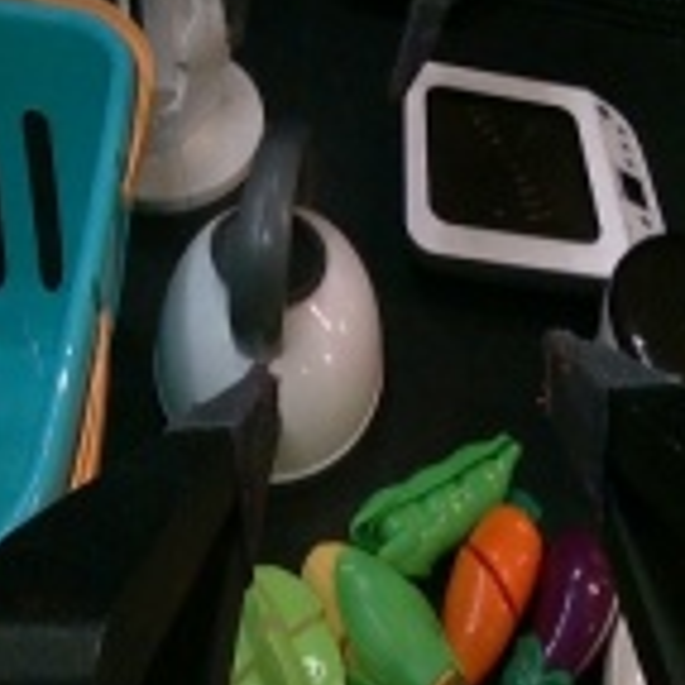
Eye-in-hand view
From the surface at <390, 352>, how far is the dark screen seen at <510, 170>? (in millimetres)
119 millimetres
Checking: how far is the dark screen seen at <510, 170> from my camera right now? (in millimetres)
452 millimetres
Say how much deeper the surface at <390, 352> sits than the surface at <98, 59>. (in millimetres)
84 millimetres
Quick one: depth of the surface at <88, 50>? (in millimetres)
331 millimetres
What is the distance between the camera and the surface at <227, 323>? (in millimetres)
346 millimetres
